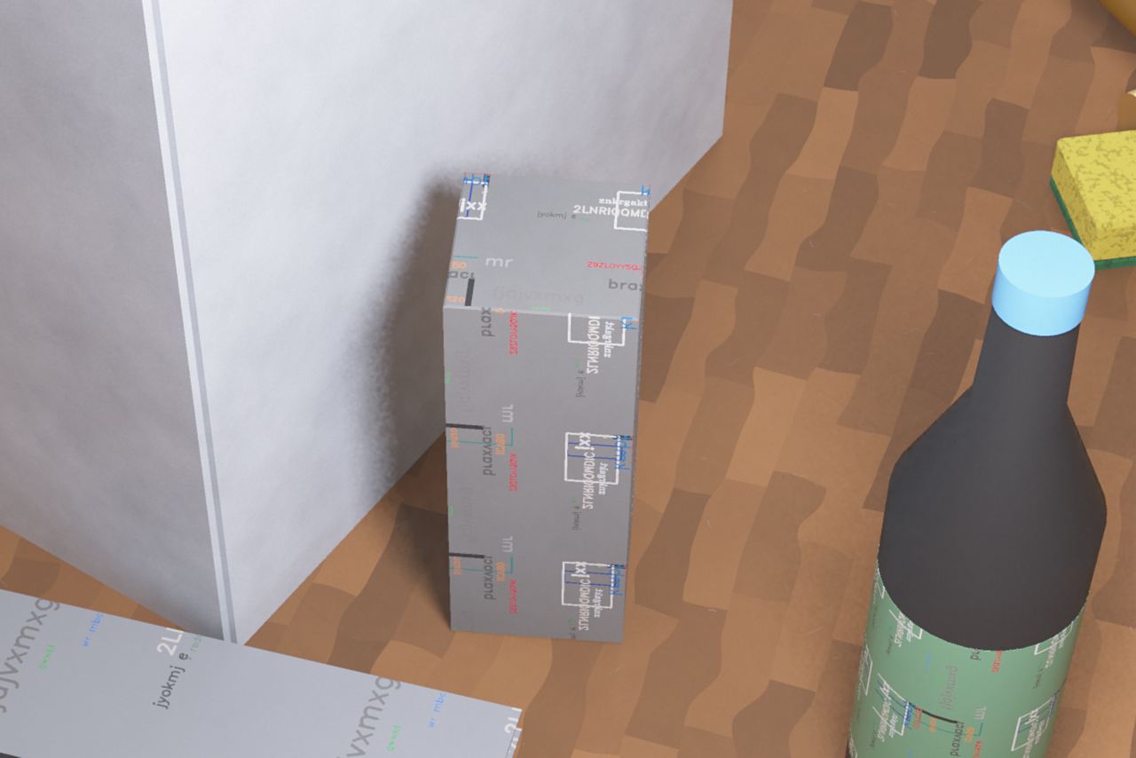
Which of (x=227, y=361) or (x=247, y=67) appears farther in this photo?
(x=227, y=361)

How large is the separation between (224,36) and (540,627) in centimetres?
32.0

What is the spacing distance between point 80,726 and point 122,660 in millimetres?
35

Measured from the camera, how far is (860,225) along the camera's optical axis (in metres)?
1.283

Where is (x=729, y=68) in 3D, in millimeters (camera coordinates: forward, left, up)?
(1361, -84, 160)

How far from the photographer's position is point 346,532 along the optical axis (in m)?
1.142

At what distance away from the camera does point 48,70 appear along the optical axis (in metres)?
0.903

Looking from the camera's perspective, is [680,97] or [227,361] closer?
[227,361]

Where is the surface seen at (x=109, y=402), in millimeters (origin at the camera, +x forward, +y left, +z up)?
(1023, 178, -9)

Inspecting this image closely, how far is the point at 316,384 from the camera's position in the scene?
105.9 cm

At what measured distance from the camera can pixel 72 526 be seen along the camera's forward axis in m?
1.107

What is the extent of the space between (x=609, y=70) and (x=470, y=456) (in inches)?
9.07

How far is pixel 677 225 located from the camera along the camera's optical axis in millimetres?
1280

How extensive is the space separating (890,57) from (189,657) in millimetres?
517

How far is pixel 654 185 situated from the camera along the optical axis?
1.277 m

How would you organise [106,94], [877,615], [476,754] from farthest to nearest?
[476,754], [877,615], [106,94]

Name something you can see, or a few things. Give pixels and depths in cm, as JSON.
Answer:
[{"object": "bottle", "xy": [988, 538], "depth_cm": 88.6}]

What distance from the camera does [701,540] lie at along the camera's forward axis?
45.06 inches
